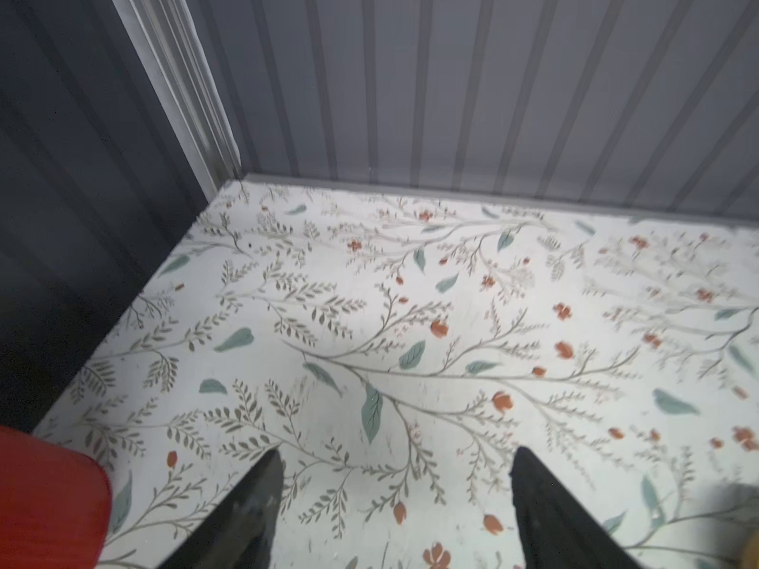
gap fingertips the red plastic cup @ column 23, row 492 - 19.1 cm
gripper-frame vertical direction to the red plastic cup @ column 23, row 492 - down
